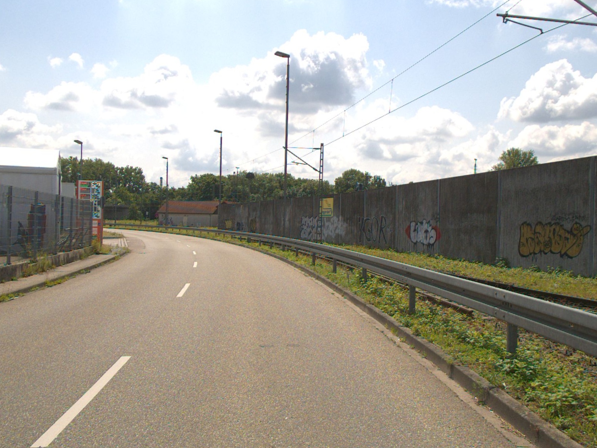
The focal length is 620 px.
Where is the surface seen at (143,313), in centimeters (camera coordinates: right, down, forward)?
(-254, 140, 1021)

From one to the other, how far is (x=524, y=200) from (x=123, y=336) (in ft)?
68.6

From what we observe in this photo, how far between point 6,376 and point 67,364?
657mm

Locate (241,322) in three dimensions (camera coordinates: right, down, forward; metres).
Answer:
(-0.84, 1.39, 9.27)

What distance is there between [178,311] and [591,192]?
659 inches

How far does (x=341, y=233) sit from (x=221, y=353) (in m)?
43.6

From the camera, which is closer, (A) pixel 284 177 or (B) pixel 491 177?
(B) pixel 491 177

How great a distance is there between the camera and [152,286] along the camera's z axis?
47.7ft

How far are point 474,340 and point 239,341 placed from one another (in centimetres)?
285

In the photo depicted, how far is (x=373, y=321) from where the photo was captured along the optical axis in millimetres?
9393

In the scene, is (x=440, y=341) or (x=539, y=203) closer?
(x=440, y=341)

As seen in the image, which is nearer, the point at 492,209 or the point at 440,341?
the point at 440,341

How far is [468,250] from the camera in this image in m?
30.1

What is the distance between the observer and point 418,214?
118 ft

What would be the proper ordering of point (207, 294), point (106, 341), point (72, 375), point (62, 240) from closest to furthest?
1. point (72, 375)
2. point (106, 341)
3. point (207, 294)
4. point (62, 240)

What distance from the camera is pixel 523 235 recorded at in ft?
83.7

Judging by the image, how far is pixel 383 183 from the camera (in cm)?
4132

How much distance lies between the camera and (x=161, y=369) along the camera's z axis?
20.8ft

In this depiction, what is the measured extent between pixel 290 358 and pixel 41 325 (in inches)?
167

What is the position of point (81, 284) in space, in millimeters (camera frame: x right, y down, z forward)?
(-5230, 1401, 14975)

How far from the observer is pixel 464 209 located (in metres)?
30.5

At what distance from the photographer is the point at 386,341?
781cm

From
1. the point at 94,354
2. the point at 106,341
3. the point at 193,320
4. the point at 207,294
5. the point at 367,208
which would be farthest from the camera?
the point at 367,208
